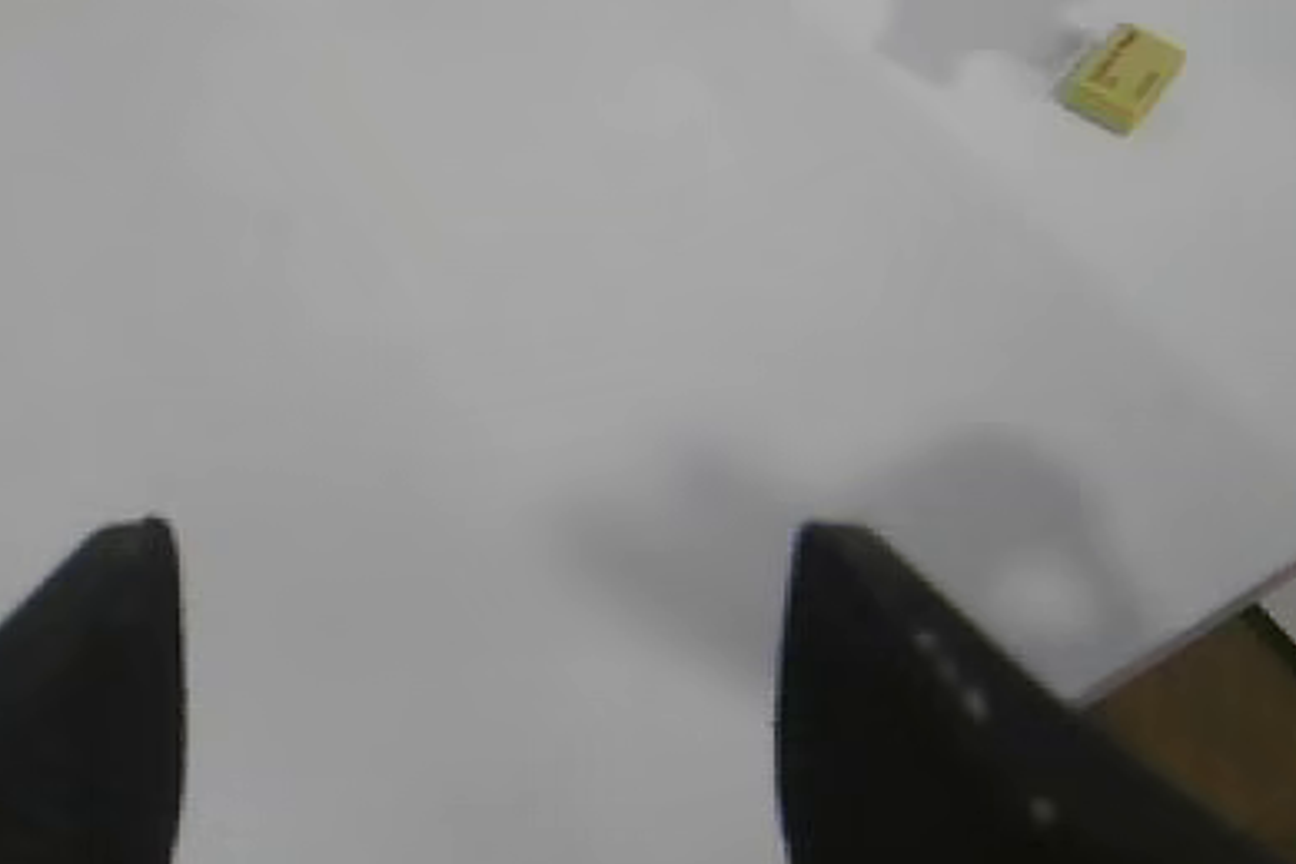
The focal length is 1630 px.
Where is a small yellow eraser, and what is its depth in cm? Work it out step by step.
Pixel: (1131, 64)
Edges: (1090, 52), (1156, 102)
Size in pixels = √((1156 - 1090)² + (102 - 52)²) = 83 px
Real size ≈ 2.3 cm
Distance from the camera = focal length · real size / size in pixels = 1630 · 2.3 / 83 = 45.2 cm
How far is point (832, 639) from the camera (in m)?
0.104
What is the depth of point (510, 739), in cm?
36.0
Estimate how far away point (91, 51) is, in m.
0.497
